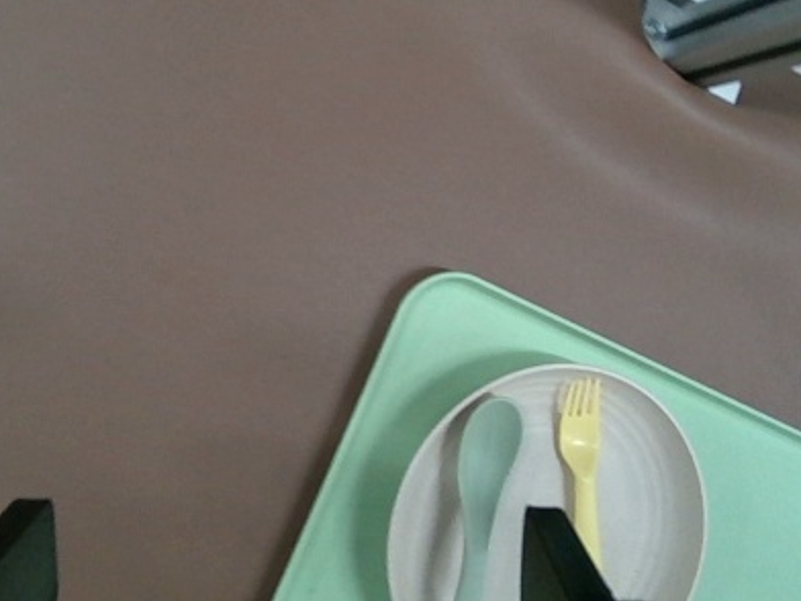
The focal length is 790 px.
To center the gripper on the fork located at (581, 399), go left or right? Right
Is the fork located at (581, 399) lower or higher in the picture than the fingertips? Higher
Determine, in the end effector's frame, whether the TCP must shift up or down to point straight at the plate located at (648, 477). Down
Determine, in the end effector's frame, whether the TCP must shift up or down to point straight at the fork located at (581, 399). Down
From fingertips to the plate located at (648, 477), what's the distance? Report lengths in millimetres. 374 mm
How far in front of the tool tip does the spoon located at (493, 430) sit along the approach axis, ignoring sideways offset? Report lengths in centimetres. 27.6 cm
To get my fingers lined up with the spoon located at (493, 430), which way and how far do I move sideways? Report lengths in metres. 0.096 m right
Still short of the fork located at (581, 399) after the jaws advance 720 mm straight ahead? No
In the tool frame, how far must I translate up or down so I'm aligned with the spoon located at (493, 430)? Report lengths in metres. 0.063 m down
